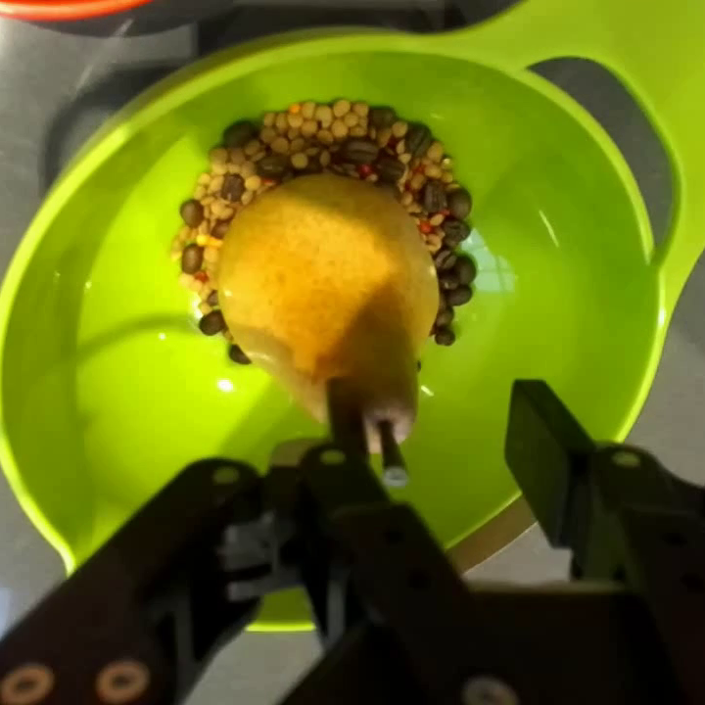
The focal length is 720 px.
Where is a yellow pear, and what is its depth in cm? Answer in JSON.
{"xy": [326, 277], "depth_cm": 19.5}
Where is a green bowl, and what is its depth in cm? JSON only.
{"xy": [121, 398], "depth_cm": 25.3}
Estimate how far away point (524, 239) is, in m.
0.245
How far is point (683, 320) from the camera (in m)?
0.328
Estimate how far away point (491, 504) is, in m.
0.257
